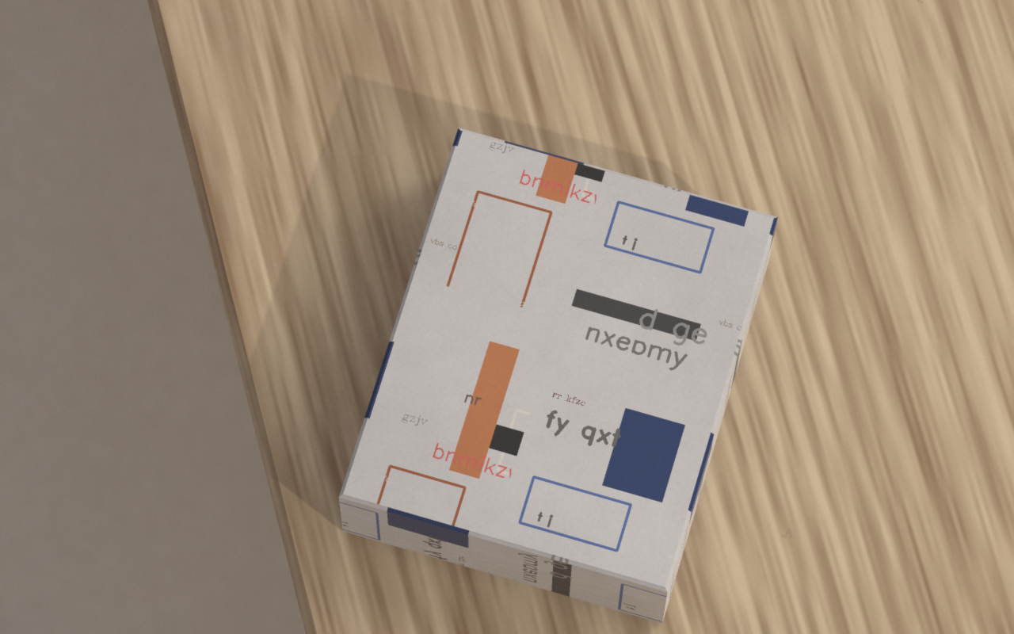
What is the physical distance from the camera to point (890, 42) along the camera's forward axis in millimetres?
970

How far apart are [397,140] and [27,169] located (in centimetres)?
74.7

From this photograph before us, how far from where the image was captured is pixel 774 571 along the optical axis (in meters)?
0.928

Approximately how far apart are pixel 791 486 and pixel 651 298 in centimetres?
5.7

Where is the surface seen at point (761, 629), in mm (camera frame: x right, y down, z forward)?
(58, 71, 924)

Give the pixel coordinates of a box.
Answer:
(558,375)

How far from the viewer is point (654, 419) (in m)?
0.909

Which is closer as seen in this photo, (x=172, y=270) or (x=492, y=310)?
(x=492, y=310)

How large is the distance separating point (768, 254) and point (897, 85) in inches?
2.35

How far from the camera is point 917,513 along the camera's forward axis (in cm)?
93.2

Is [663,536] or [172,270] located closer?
[663,536]

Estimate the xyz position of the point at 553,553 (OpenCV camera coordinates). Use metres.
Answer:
(0.010, 0.052, 0.899)

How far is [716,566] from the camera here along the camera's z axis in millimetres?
928

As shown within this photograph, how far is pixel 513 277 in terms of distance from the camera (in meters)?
0.919

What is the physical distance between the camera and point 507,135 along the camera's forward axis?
3.155 ft

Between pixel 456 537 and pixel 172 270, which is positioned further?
pixel 172 270

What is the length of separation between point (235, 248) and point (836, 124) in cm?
14.4

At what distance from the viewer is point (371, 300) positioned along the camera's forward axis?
0.948 meters
